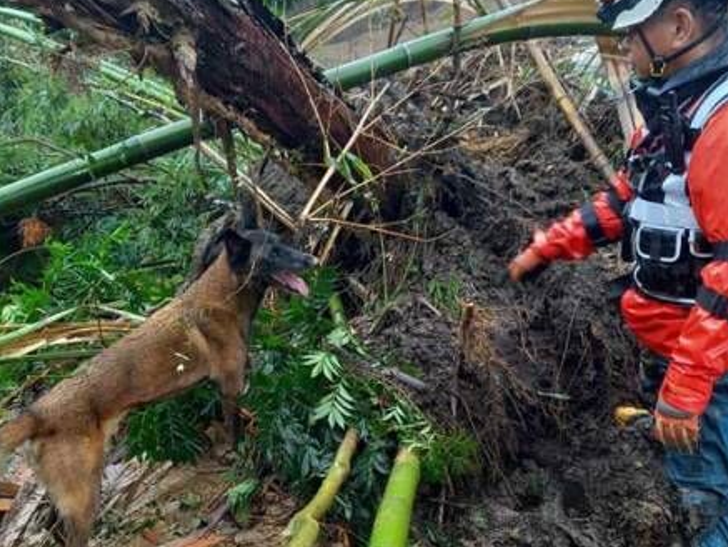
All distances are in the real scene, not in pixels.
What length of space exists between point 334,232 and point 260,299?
0.62 meters

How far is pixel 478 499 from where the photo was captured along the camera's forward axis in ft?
11.6

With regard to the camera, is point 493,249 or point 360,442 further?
point 493,249

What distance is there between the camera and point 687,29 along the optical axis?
8.62ft

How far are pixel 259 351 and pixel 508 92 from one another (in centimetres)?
241

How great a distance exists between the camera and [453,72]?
4.79 m

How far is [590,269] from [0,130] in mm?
4556

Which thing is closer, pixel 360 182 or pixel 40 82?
pixel 360 182

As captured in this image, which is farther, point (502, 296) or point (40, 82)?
point (40, 82)

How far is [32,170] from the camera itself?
5.48 metres

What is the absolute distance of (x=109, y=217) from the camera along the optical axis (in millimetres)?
5505

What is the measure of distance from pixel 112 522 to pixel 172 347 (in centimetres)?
74

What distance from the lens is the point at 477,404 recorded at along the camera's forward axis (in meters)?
3.57

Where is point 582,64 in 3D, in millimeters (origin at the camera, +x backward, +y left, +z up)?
(-5429, -1342, 1285)

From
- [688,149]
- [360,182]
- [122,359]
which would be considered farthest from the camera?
[360,182]

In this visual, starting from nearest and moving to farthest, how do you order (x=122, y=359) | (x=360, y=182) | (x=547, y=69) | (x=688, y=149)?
(x=688, y=149) < (x=122, y=359) < (x=360, y=182) < (x=547, y=69)

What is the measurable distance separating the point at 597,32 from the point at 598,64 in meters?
1.05

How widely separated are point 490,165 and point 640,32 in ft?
6.37

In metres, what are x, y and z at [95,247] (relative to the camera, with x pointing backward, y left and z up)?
(-4.74, 1.44, 0.14)

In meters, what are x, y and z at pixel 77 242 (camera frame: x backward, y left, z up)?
(-5.30, 1.73, 0.19)

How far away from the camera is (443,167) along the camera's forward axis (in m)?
4.36

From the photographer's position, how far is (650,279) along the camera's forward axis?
2.77m

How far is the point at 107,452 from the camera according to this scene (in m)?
3.49
